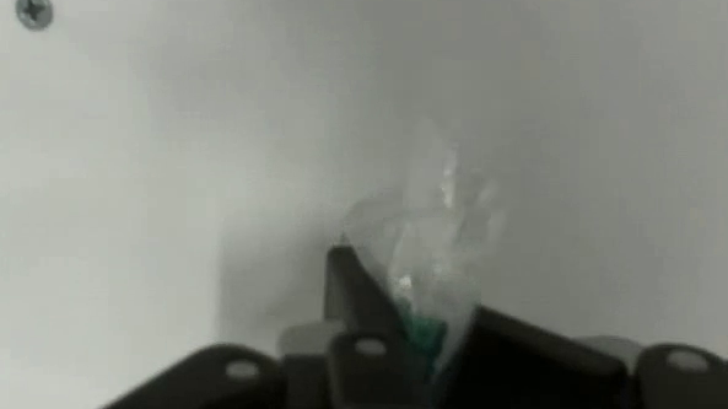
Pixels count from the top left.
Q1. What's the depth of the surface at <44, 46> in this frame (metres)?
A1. around 0.175 m

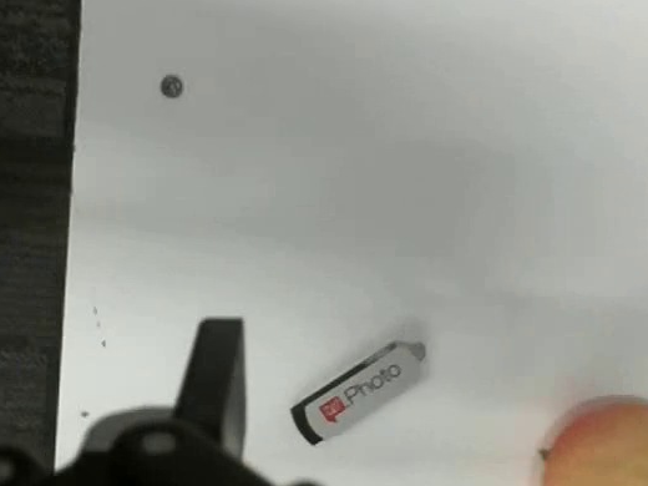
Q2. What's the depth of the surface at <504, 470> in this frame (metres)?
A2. around 0.390 m

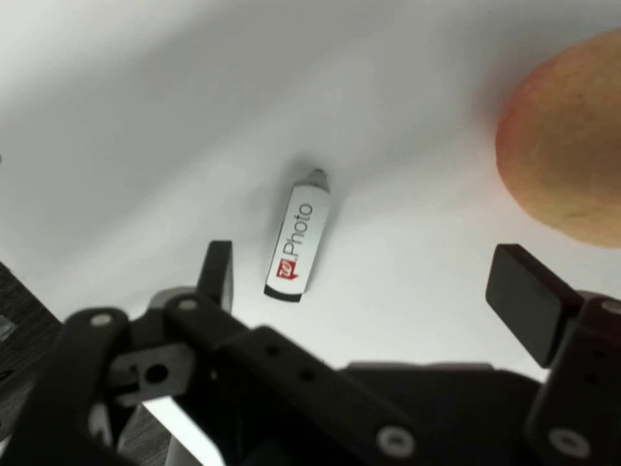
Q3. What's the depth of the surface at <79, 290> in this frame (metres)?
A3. around 0.216 m

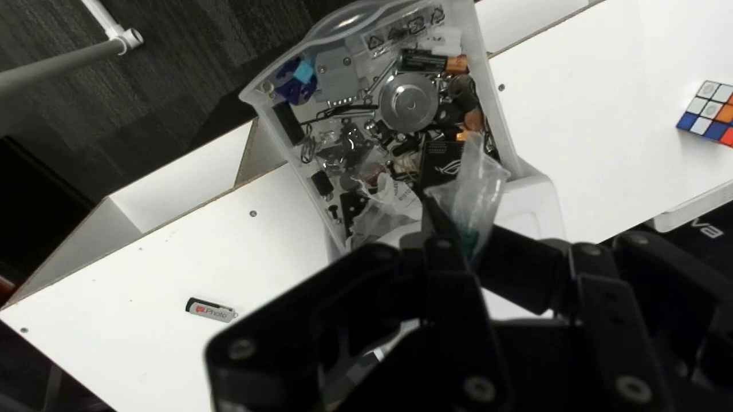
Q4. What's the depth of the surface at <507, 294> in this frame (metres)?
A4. around 0.106 m

